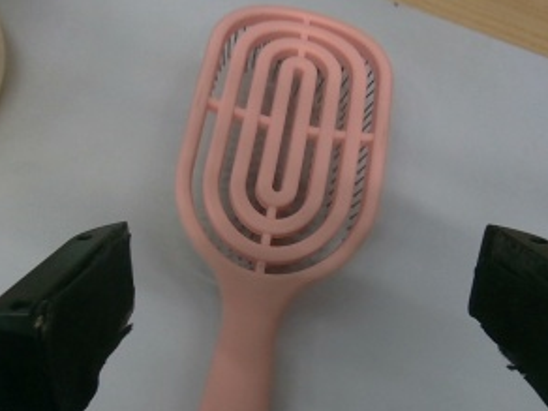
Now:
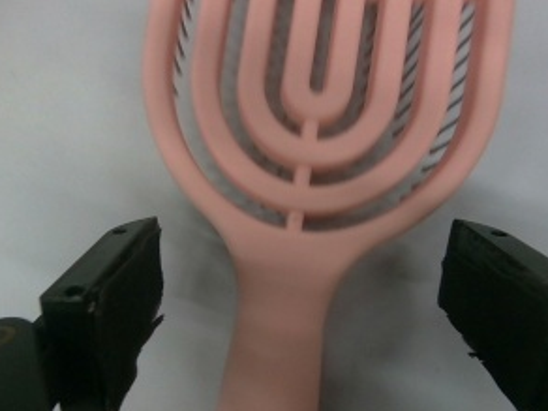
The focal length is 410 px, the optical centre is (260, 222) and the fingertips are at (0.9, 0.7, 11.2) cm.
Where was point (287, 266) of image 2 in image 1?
[254, 296]
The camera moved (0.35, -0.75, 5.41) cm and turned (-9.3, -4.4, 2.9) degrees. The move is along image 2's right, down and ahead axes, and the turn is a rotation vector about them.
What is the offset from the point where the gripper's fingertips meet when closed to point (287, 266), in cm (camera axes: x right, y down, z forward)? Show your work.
In image 1: (254, 296)
Lens distortion: small
With the camera's turn undone = (254, 296) rotated by (9.3, 4.4, -2.9) degrees = (287, 228)
Parallax in y = 228 - 266 = -38 px
Pixels from centre = 228 - 222 = 6 px
Depth = (focal length * move down - pixels from centre * move ahead) / parallax = (410 * (-0.75) - 6 * 5.41) / (-38) = (-307.5 - 32.46) / (-38) = -339.96 / (-38) = 8.9 cm
Right of the camera = (x - centre x) * depth / focal length = (287 - 260) * 8.9 / 410 = 0.6 cm
Down from the camera = (y - centre y) * depth / focal length = (266 - 222) * 8.9 / 410 = 1.0 cm
From the fingertips = (right, down, depth) - fingertips = (0.6, 1.0, 8.9) - (0.9, 0.7, 11.2) = (-0.3, 0.3, -2.3) cm
Between the fingers? yes
